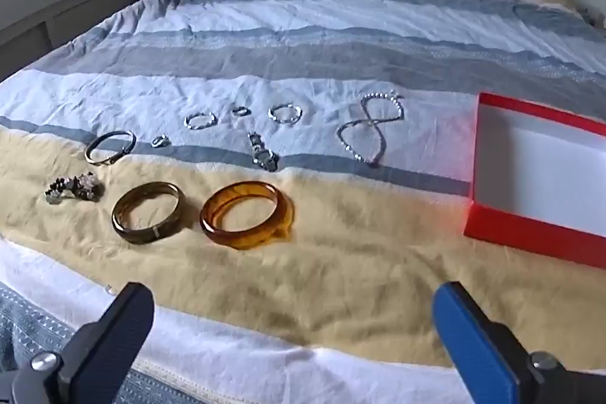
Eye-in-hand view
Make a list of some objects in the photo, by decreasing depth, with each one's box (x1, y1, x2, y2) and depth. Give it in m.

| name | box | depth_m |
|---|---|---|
| amber bangle | [111, 182, 184, 244] | 0.338 |
| amber bangle | [200, 181, 293, 250] | 0.301 |

